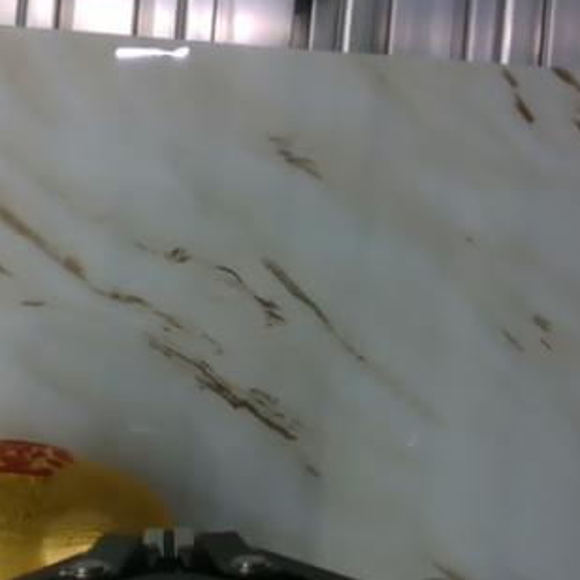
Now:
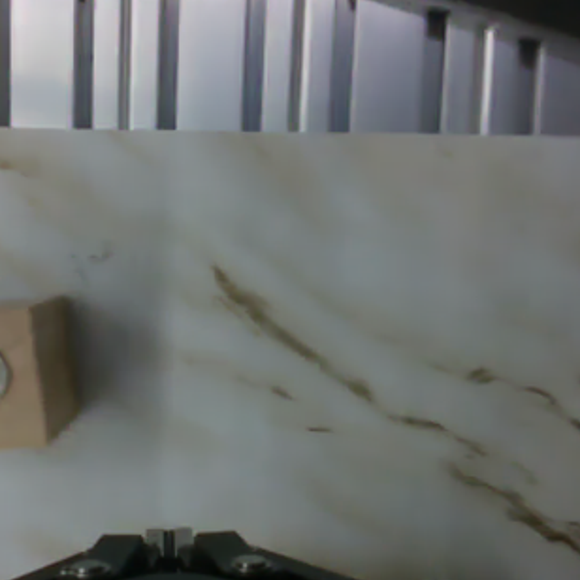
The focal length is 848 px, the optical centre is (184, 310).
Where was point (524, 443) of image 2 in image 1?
[215, 318]
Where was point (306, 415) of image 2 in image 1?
[21, 289]
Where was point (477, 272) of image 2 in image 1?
[177, 162]
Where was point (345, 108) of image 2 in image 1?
[66, 9]
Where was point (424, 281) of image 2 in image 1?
[131, 168]
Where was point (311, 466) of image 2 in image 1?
[24, 337]
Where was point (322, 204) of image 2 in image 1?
[42, 94]
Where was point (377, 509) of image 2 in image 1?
[83, 379]
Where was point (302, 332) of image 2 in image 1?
[20, 211]
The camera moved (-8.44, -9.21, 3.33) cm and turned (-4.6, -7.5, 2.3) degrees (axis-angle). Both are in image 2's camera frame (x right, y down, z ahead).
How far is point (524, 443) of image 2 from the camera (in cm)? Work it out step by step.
Match in image 1: (215, 318)
Lens distortion: small
Without the rotation = (215, 318) rotated by (4.6, 7.5, -2.3) degrees = (327, 246)
Parallax in x = 327 - 524 = -197 px
Pixels from centre = 327 - 184 = 143 px
Depth = (focal length * move right - pixels from centre * move ahead) / parallax = (848 * (-8.44) - 143 * 3.33) / (-197) = (-7157.12 - 476.19) / (-197) = -7633.31 / (-197) = 38.7 cm
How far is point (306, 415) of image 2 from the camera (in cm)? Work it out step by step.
Match in image 1: (21, 289)
Lens distortion: small
Without the rotation = (21, 289) rotated by (4.6, 7.5, -2.3) degrees = (131, 226)
Parallax in y = 226 - 415 = -189 px
Pixels from centre = 226 - 310 = -84 px
Depth = (focal length * move down - pixels from centre * move ahead) / parallax = (848 * (-9.21) - (-84) * 3.33) / (-189) = (-7810.08 - (-279.72)) / (-189) = -7530.36 / (-189) = 39.8 cm
